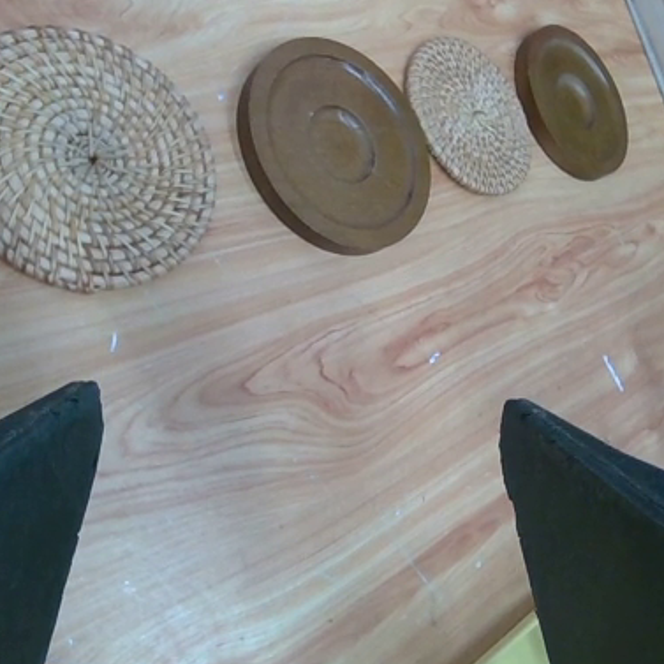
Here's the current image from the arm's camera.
In the photo, does the woven coaster seen at column 76, row 168 appear to the left of the hand?
Answer:
yes
Is the gap between the fingertips and the dark brown coaster seen at column 566, row 88 smaller than 800 mm?
Answer:
yes
How far away does the woven coaster seen at column 76, row 168 sit from the point where this was shot?
Answer:
Roughly 260 mm from the viewpoint.
